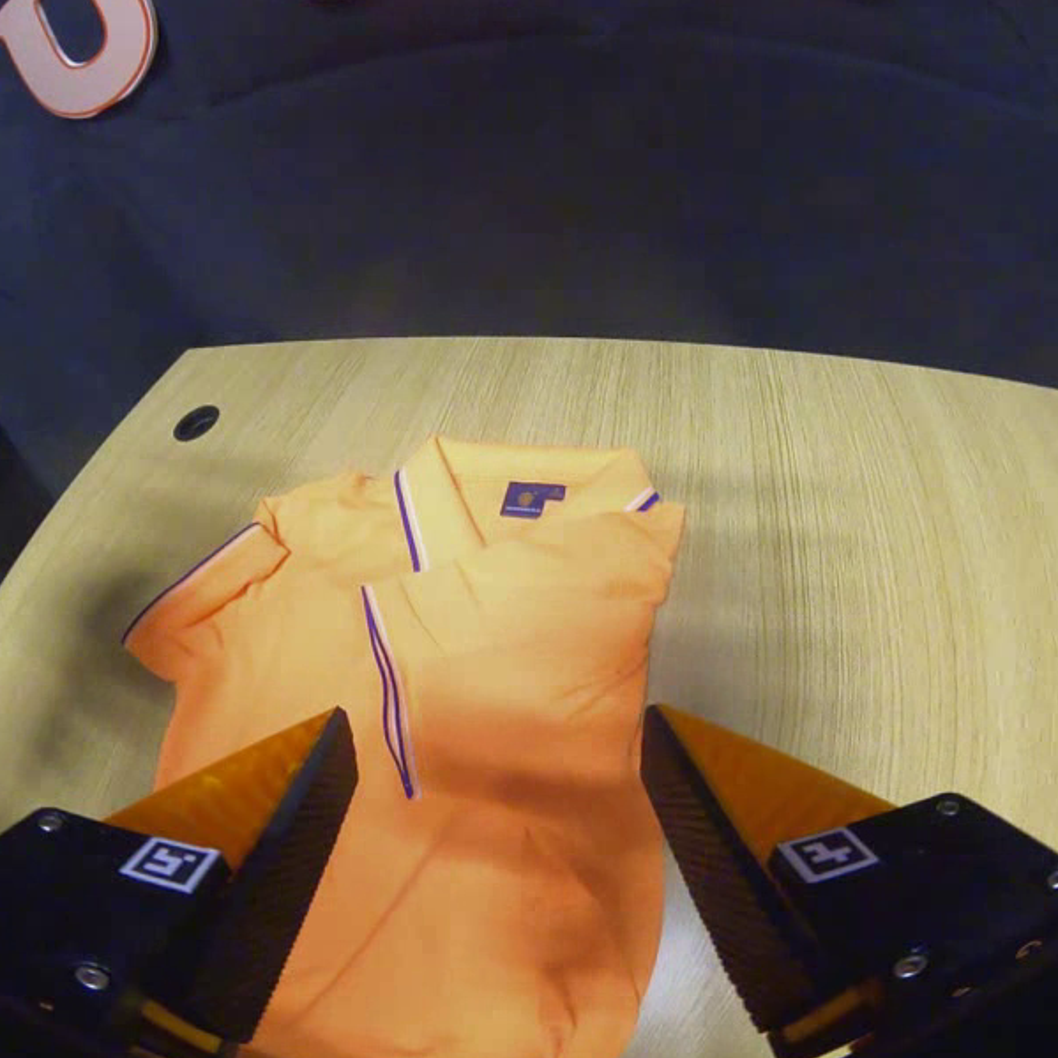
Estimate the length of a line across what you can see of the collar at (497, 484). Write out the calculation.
Actual size ≈ 15.9 cm
Edge pixels: (399, 511), (628, 449)
Apparent size = √((628 - 399)² + (511 - 449)²) = 237 px
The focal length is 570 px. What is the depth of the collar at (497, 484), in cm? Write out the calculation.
Depth = focal length × actual size / apparent size = 570 × 15.9 / 237 = 38.2 cm
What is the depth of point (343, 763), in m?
0.13
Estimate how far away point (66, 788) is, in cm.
25.7
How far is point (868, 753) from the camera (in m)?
0.20
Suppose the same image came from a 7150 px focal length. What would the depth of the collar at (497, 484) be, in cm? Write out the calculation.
Depth = focal length × actual size / apparent size = 7150 × 15.9 / 237 = 479.7 cm
